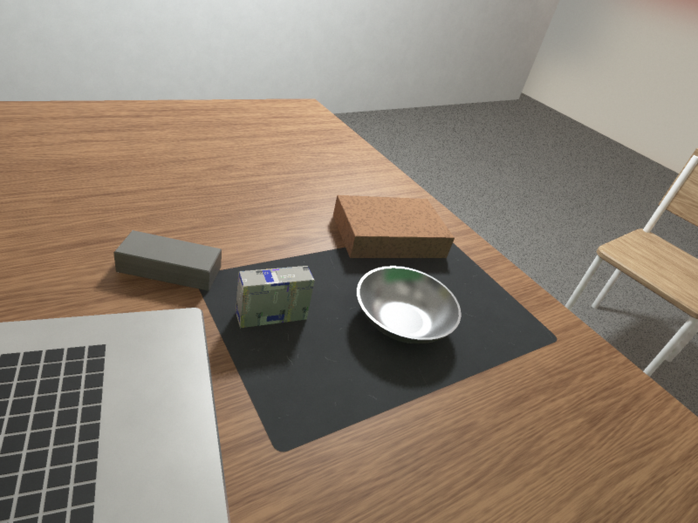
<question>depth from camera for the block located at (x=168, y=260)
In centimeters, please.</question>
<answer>About 60 cm</answer>
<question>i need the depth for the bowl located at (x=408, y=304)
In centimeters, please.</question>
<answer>About 66 cm</answer>
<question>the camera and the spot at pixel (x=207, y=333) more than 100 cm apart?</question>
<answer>Nope</answer>
